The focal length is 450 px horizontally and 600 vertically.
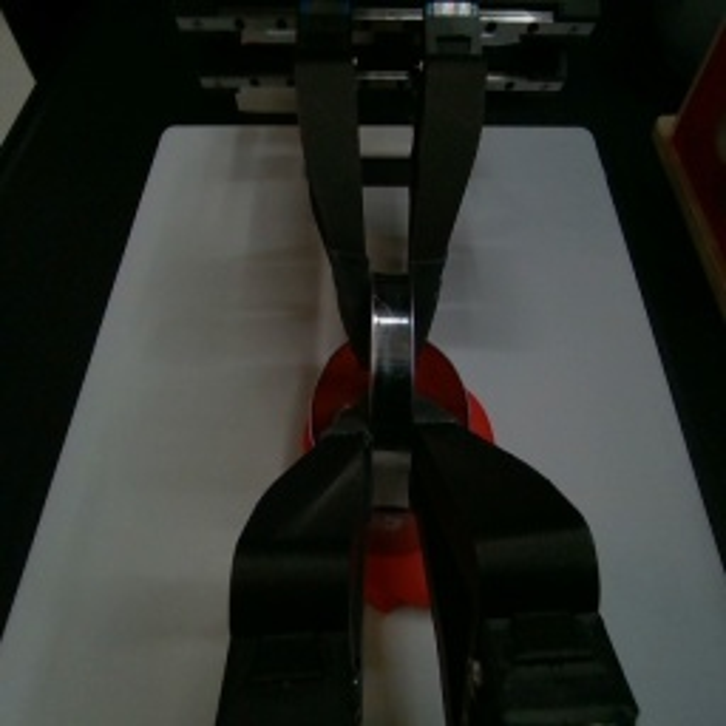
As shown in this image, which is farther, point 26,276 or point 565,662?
point 26,276

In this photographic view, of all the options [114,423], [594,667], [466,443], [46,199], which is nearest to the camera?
[594,667]

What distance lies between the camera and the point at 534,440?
0.651 feet

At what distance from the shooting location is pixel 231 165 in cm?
27.6

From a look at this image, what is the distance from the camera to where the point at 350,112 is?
0.490ft

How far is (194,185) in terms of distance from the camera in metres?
0.269

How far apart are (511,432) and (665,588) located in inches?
2.84

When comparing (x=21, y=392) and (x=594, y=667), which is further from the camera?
(x=21, y=392)

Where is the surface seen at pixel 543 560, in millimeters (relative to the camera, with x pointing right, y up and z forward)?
(29, -24, 71)

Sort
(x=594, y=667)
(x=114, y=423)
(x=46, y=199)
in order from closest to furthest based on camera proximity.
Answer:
(x=594, y=667) → (x=114, y=423) → (x=46, y=199)

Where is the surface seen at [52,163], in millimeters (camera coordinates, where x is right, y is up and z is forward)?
(-197, 95, 279)

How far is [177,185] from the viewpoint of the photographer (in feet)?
0.882

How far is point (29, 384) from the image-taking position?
21.2cm

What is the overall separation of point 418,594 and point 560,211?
186 millimetres

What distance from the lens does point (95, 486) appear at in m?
0.191

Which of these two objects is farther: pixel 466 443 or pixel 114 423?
pixel 114 423

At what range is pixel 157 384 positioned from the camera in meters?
0.212

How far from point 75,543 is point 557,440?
0.209m

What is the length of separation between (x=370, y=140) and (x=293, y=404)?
0.149m

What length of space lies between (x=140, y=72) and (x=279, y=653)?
1.141ft

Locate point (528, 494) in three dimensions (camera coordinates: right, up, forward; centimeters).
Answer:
(3.1, -1.8, 8.2)

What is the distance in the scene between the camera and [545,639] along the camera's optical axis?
6.9 cm

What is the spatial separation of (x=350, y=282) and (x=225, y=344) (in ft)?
0.308
